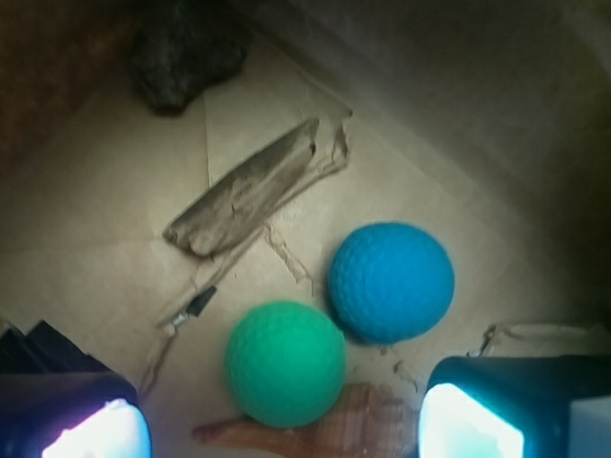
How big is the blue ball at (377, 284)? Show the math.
Actual span ~ 3.8 cm
Endpoints: (330, 298), (450, 265)
Span in the image = sqrt((450 - 330)**2 + (298 - 265)**2) = 124 px
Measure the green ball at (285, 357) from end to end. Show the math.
Actual span ~ 3.8 cm
Endpoints: (285, 301), (285, 426)
Span in the image = 426 - 301 = 125 px
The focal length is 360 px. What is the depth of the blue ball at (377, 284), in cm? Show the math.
Depth = focal length * actual span / span in the image = 360 * 3.8 / 124 = 11.0 cm
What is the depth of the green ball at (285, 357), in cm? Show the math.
Depth = focal length * actual span / span in the image = 360 * 3.8 / 125 = 10.9 cm
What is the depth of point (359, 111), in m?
0.14
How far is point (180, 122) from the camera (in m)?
0.14
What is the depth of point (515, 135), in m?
0.13
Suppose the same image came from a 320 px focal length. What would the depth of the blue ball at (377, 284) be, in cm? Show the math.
Depth = focal length * actual span / span in the image = 320 * 3.8 / 124 = 9.8 cm
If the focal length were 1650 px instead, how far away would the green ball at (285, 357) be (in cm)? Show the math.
Depth = focal length * actual span / span in the image = 1650 * 3.8 / 125 = 50.2 cm
